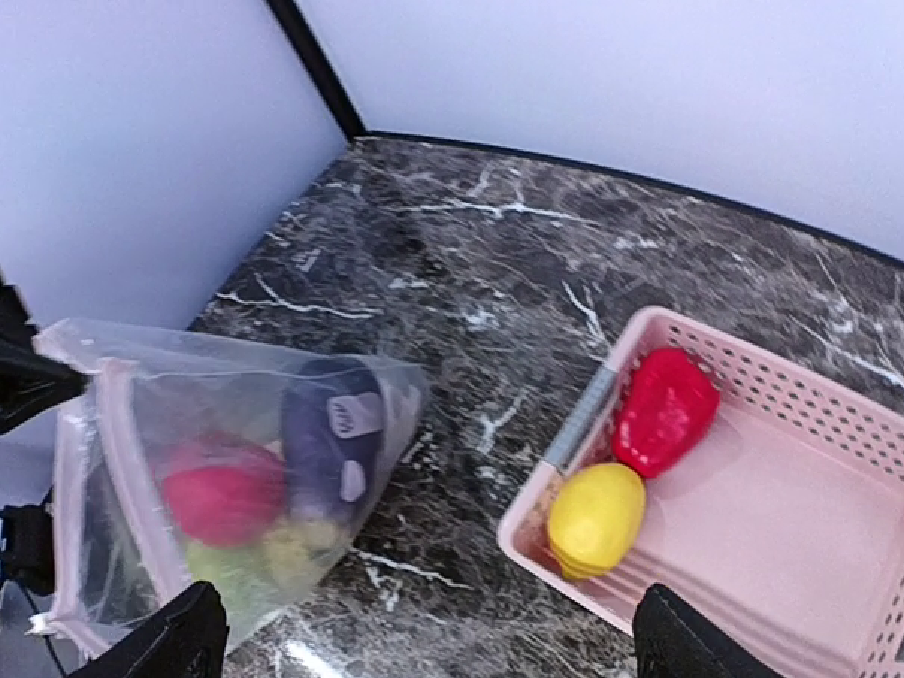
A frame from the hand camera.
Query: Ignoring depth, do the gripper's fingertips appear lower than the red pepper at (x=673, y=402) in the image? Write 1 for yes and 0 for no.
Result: 1.
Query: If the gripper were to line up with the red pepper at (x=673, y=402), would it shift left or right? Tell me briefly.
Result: From what I can see, right.
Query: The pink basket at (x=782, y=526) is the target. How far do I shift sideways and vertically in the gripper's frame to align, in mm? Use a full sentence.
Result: It's 266 mm right and 159 mm down in the gripper's frame.
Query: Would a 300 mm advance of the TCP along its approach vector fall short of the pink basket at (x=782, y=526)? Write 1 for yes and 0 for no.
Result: 0
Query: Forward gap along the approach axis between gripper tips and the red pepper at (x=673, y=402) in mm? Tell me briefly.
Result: 225 mm along the approach axis.
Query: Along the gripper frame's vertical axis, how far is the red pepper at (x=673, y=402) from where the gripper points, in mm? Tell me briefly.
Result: Go 83 mm down.
